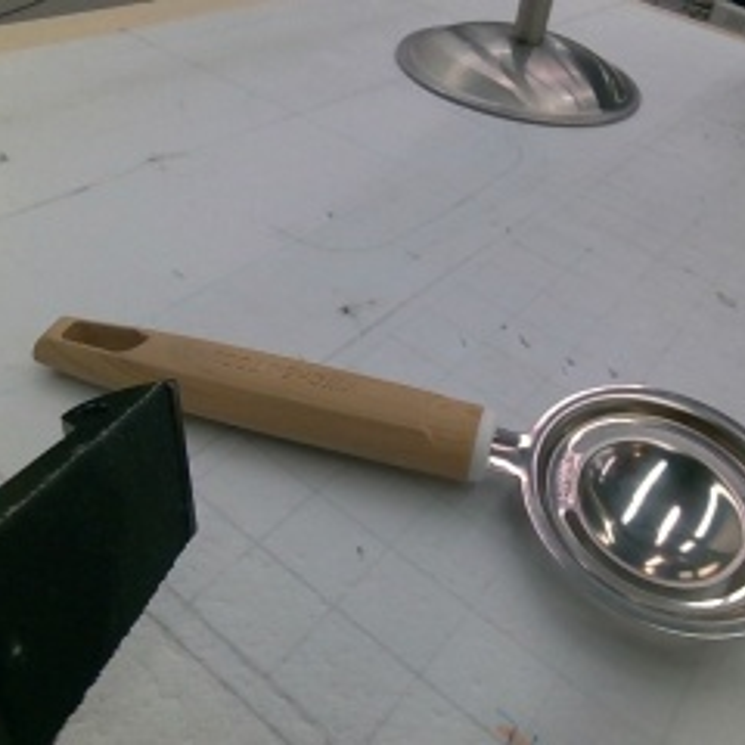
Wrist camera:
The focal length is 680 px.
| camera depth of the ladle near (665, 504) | 0.17m |
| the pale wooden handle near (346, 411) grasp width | 0.02m |
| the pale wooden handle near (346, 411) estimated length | 0.12m |
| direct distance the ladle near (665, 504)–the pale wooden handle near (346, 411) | 0.08m |
